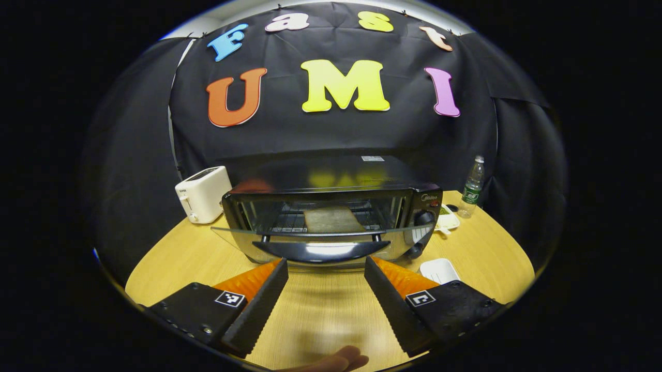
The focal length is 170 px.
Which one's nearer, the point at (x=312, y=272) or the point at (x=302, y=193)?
The point at (x=302, y=193)
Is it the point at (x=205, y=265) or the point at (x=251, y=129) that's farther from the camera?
The point at (x=251, y=129)
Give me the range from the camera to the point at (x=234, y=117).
513mm
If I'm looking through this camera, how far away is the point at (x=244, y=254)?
308mm
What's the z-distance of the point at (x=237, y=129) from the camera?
533mm
